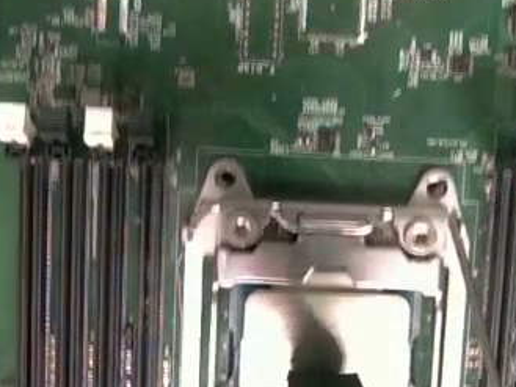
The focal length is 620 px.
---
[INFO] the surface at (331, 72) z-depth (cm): 16.4
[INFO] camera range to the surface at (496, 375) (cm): 17.0
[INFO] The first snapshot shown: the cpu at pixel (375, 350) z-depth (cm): 16.4
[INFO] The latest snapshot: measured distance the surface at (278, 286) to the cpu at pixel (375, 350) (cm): 3.1
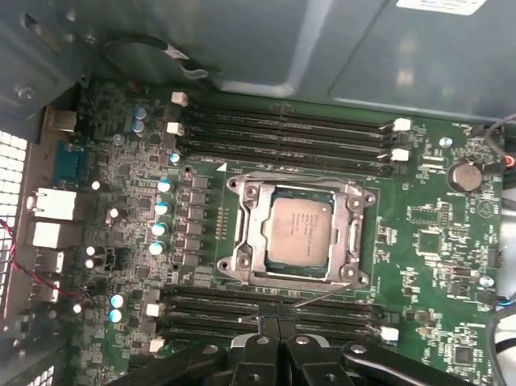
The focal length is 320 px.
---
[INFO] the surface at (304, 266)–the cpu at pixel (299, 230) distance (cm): 2.4
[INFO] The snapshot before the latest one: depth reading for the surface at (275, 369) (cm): 16.4
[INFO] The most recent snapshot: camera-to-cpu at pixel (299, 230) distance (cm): 21.3
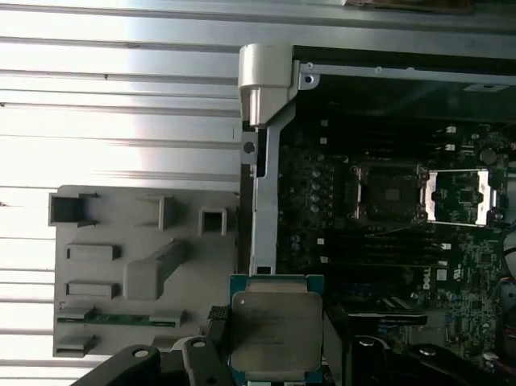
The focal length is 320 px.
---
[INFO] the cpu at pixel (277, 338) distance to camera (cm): 14.5
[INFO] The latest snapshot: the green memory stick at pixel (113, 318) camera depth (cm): 37.7
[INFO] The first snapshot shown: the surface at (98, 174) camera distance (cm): 16.4
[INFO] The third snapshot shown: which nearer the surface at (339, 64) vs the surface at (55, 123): surface at (339, 64)
